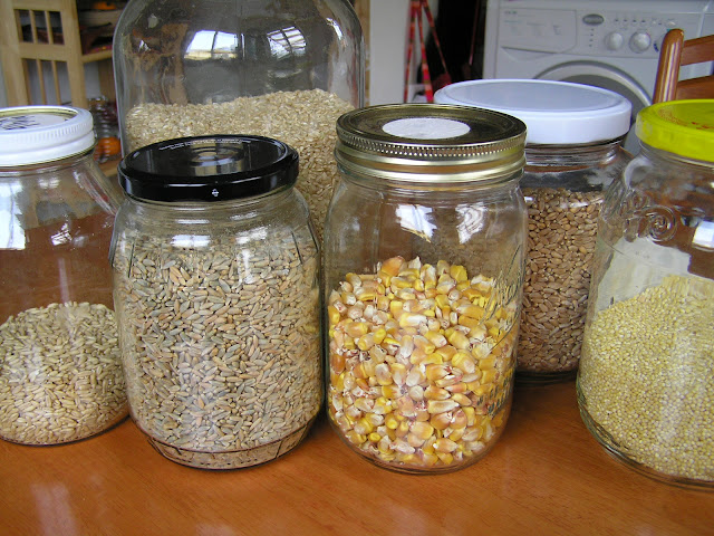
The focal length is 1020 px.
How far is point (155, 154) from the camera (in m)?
0.511
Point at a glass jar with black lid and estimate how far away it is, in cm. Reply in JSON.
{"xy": [216, 300], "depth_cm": 47.5}
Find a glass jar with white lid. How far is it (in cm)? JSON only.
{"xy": [558, 204], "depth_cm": 54.4}
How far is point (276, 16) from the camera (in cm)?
58.8
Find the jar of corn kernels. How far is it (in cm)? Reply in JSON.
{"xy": [424, 283], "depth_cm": 49.5}
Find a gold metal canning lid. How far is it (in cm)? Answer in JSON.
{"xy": [431, 142], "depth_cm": 46.7}
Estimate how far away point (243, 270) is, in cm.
47.6
